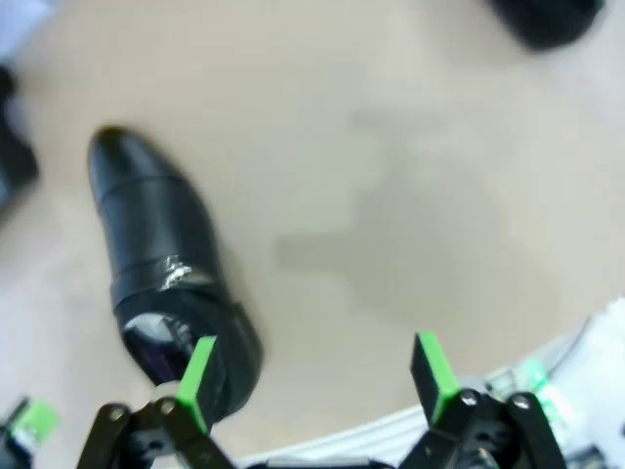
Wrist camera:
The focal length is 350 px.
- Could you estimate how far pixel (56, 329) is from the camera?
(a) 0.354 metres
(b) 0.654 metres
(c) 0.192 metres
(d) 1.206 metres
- a
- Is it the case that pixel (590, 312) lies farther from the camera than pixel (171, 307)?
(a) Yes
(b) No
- a
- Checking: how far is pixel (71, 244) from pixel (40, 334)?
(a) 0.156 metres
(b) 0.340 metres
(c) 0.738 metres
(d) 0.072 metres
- a
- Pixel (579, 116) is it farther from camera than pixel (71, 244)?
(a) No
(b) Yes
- a
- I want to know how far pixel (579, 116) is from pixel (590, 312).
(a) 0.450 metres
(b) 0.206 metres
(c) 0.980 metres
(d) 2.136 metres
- b
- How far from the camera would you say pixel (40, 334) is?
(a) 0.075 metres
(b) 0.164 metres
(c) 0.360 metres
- c
